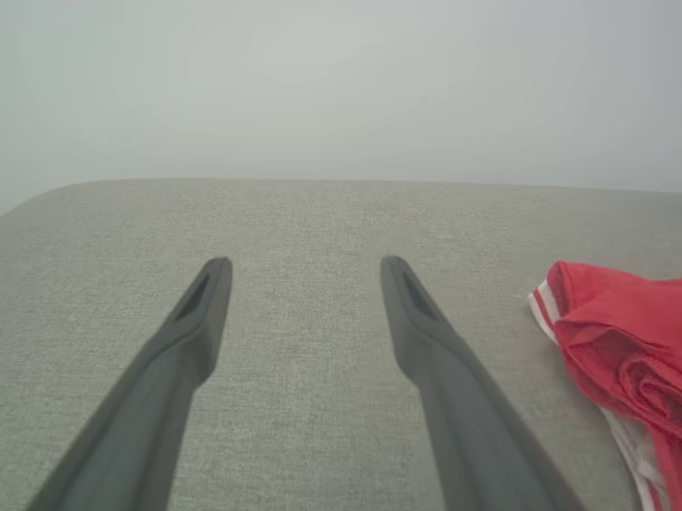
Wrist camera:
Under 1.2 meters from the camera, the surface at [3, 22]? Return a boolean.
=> True
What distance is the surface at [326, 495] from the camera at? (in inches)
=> Depth: 6.7 inches.
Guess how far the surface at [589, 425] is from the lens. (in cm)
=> 20.1 centimeters or so.
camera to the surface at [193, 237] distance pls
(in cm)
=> 32.8 centimeters or so.
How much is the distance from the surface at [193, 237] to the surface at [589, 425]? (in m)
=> roughly 0.308 meters
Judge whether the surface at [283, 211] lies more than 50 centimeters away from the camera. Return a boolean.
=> False
